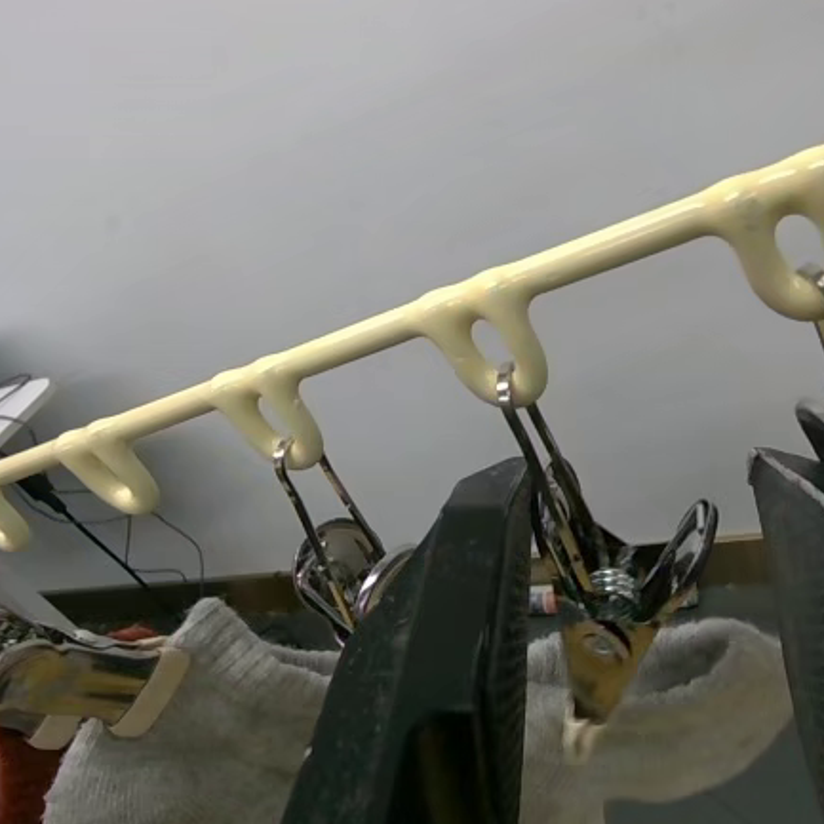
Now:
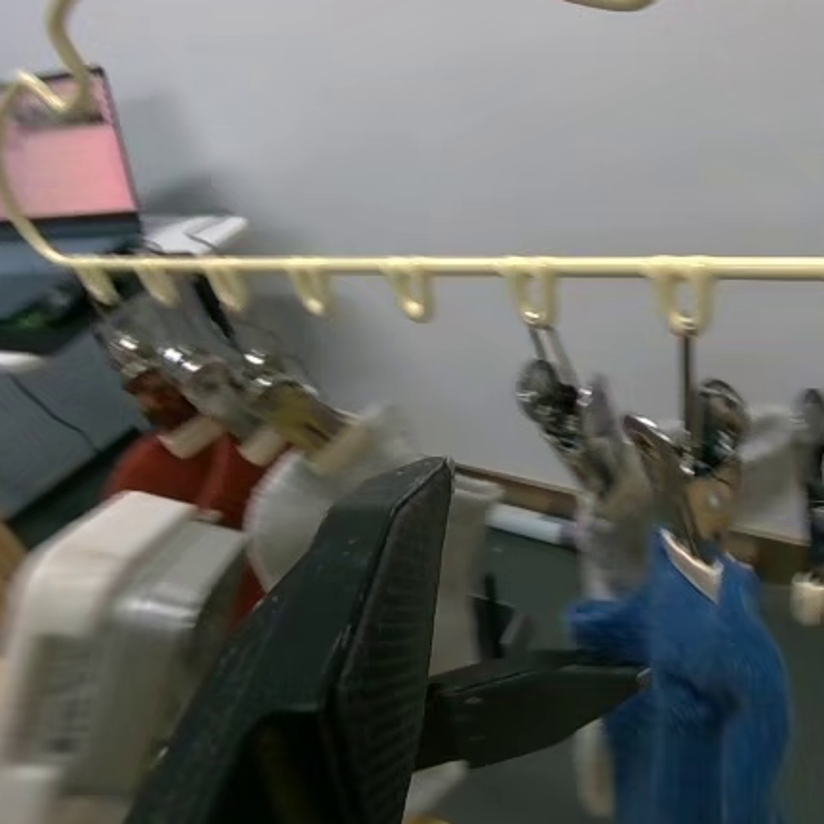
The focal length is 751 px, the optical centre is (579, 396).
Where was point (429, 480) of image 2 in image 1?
on the gripper
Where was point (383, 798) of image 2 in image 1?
on the gripper
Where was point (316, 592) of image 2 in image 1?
on the gripper
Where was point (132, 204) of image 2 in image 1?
out of view
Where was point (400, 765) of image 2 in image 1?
on the gripper
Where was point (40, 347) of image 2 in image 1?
out of view
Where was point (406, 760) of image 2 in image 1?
on the gripper
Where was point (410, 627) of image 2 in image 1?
on the gripper
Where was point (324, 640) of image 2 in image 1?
on the gripper
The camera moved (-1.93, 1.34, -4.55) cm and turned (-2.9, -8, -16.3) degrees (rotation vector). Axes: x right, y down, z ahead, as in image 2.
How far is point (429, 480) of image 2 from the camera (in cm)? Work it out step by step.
In image 1: it moves with the camera, so can't triangulate
Depth ≈ 9.5 cm
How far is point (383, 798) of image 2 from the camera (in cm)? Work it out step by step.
In image 1: it moves with the camera, so can't triangulate
Depth ≈ 6.9 cm
